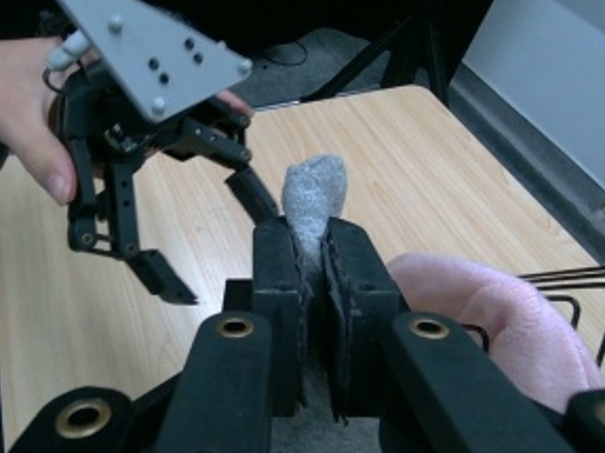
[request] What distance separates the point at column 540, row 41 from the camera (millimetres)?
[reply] Roughly 1486 millimetres.
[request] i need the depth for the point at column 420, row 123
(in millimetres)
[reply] 642 millimetres or so.
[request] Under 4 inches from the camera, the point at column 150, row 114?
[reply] No.
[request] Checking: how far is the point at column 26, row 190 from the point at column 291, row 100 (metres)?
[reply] My estimate is 1.257 metres.
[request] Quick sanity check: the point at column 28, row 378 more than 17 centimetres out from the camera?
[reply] Yes.
